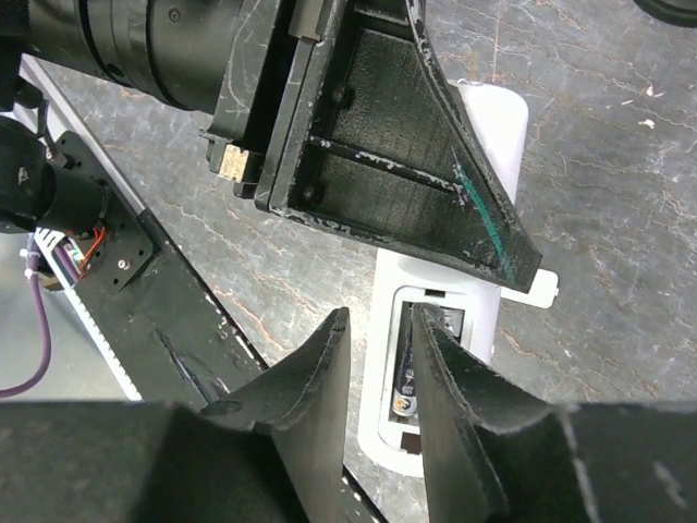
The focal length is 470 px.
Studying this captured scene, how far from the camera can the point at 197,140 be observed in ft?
1.592

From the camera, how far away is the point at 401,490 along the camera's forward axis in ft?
1.179

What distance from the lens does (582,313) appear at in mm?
328

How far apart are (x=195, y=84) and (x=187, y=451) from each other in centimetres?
14.2

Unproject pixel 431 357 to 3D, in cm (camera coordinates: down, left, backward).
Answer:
(2.1, -1.8, -9.9)

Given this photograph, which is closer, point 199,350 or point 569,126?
point 569,126

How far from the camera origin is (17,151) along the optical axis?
1.328ft

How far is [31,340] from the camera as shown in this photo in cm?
52.7

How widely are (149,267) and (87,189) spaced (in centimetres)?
9.8

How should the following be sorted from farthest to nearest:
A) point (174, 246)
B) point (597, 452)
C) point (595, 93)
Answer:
point (174, 246), point (595, 93), point (597, 452)

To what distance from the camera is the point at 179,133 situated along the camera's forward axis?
1.628ft

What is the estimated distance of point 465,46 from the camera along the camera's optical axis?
39.1 centimetres

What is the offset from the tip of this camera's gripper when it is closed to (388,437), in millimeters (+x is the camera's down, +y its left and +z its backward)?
(47, -4, -22)

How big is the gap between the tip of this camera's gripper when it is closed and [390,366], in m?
0.026

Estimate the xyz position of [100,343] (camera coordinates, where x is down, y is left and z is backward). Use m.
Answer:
(0.083, 0.247, -0.491)

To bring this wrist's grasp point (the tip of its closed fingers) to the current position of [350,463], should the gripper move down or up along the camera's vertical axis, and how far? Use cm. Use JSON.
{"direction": "down", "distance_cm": 14.5}

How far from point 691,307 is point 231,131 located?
32.3cm

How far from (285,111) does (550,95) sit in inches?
11.85

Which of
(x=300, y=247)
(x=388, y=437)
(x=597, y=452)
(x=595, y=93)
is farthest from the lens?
(x=300, y=247)

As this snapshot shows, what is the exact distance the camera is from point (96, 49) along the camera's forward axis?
0.529 feet

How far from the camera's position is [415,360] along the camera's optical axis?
124mm

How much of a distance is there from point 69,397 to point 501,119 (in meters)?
0.514

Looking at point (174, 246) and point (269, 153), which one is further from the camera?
point (174, 246)

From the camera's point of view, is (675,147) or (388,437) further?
(675,147)

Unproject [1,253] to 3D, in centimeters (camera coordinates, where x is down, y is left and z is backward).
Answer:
(-0.9, 39.8, -57.1)

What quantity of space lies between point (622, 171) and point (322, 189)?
0.282 metres

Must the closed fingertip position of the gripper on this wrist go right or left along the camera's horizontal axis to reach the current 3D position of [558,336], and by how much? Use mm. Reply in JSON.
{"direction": "right", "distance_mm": 143}
